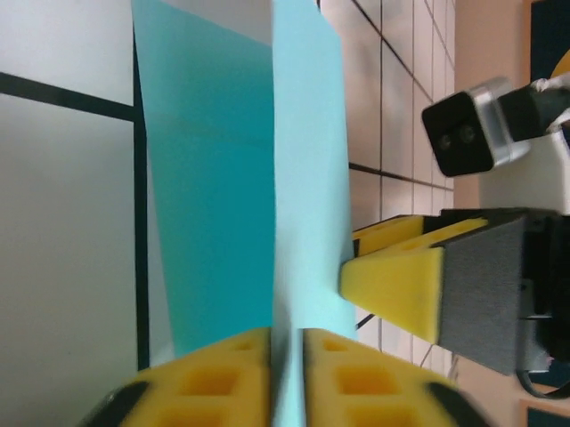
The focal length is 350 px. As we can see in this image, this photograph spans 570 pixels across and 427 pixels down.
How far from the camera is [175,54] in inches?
3.92

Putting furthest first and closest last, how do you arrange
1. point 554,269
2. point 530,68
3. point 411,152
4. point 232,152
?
point 530,68 → point 411,152 → point 554,269 → point 232,152

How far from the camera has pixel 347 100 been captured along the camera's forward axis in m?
0.204

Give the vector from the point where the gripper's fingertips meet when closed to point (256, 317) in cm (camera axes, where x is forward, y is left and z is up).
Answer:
(4.0, 1.2, -0.4)

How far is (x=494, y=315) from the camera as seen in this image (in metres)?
0.130

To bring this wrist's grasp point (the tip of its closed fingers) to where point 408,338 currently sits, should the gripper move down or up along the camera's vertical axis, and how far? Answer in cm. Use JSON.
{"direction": "down", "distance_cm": 8.4}

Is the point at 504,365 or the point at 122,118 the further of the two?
the point at 504,365

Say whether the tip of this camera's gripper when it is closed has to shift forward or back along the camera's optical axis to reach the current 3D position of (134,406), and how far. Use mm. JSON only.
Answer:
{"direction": "back", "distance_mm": 36}

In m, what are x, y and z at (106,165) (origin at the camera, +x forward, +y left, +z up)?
(0.083, 0.042, 0.012)

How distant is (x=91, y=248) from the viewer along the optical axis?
0.264ft

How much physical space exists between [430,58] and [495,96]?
29.7 cm

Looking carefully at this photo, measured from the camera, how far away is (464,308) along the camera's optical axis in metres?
0.127

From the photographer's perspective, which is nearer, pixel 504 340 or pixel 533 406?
pixel 504 340

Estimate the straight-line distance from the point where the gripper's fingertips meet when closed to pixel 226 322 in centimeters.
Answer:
3.3

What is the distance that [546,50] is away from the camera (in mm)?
578

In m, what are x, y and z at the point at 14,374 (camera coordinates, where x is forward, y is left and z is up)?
(0.068, 0.052, -0.031)

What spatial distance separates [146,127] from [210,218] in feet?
0.112

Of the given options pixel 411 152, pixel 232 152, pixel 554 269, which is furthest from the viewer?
pixel 411 152

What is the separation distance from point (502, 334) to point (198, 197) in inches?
4.83

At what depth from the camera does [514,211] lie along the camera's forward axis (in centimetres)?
14.8

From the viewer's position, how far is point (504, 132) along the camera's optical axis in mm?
159

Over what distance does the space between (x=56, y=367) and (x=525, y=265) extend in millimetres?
166

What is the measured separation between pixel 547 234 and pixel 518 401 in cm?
64.9

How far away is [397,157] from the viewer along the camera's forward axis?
0.968 feet

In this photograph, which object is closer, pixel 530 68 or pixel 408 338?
pixel 408 338

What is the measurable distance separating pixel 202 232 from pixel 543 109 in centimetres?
15.5

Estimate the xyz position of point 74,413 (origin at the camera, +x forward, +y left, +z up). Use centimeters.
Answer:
(7.8, 4.7, -4.4)
